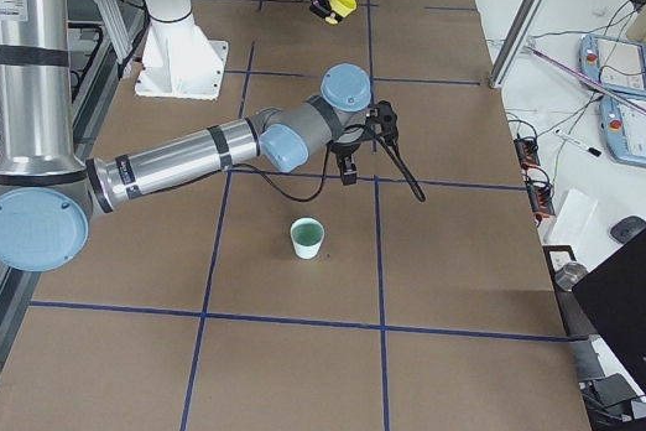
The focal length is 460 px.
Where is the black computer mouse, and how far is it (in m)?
(624, 228), 1.232 m
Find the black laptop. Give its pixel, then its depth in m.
(636, 302), 0.830 m
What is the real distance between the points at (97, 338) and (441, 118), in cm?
109.1
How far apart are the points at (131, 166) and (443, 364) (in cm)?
74.1
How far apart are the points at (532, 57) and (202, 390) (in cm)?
159.0
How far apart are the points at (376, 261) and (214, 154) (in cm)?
51.5
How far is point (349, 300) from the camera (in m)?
1.042
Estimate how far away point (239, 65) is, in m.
1.509
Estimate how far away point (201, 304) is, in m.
1.037
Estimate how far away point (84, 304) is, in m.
1.037
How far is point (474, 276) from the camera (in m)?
1.078
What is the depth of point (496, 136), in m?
1.323
